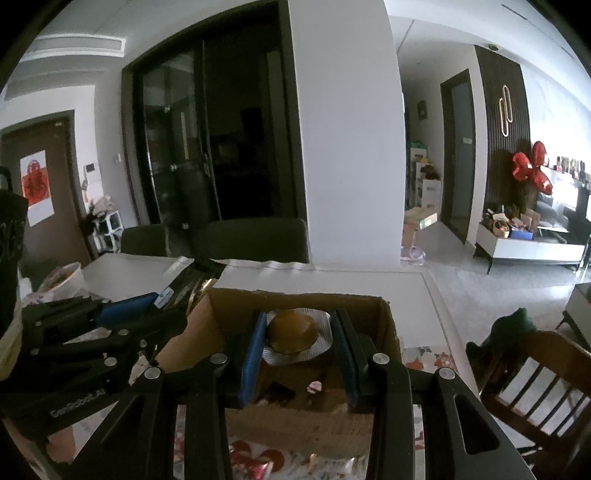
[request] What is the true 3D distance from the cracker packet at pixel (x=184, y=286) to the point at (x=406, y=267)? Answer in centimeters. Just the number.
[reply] 56.7
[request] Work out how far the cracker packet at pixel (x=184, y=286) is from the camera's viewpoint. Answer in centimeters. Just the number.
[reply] 15.2
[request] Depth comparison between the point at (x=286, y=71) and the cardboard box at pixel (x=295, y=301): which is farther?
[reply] point at (x=286, y=71)
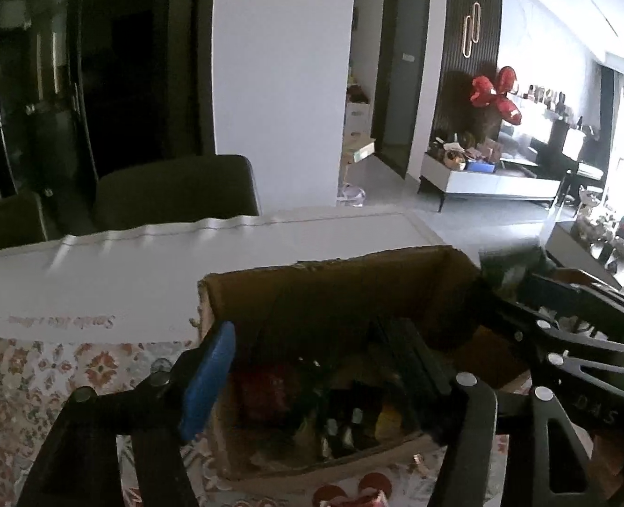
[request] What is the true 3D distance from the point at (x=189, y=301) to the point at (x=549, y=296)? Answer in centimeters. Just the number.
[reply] 40.8
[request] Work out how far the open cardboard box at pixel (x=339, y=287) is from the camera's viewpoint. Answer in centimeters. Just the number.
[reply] 24.0
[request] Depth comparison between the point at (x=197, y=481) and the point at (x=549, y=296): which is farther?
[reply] point at (x=197, y=481)
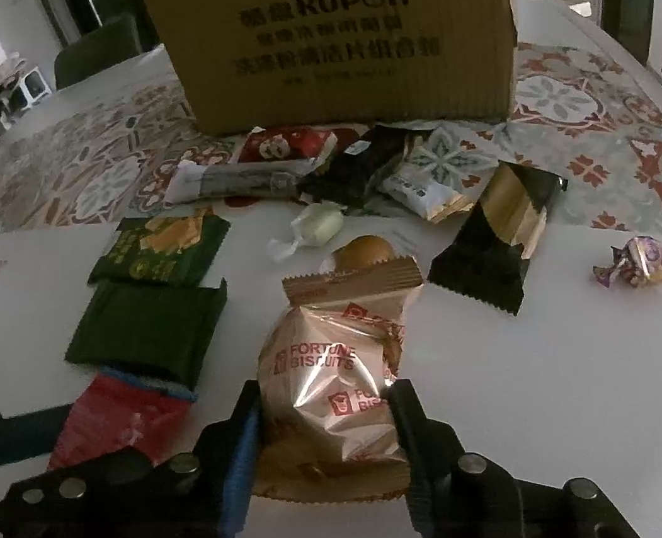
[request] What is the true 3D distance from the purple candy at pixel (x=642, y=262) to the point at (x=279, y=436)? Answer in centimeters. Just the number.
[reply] 15.6
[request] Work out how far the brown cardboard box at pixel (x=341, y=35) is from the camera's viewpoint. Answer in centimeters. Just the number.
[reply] 20.3
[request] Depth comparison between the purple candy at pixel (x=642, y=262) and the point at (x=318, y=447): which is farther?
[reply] purple candy at pixel (x=642, y=262)
